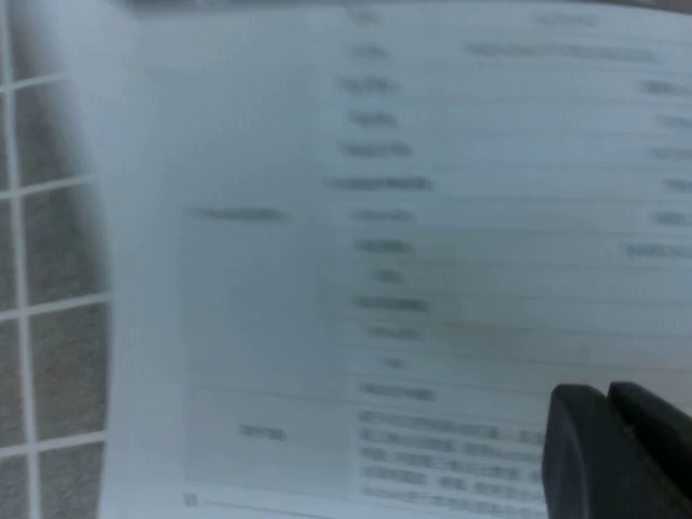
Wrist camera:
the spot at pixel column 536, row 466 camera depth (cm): 16.1
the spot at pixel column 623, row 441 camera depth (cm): 8.9
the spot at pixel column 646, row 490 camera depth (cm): 7.7
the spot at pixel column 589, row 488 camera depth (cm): 8.1
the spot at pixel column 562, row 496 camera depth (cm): 10.2
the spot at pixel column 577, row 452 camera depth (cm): 9.2
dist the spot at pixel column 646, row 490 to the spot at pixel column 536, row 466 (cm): 8.8
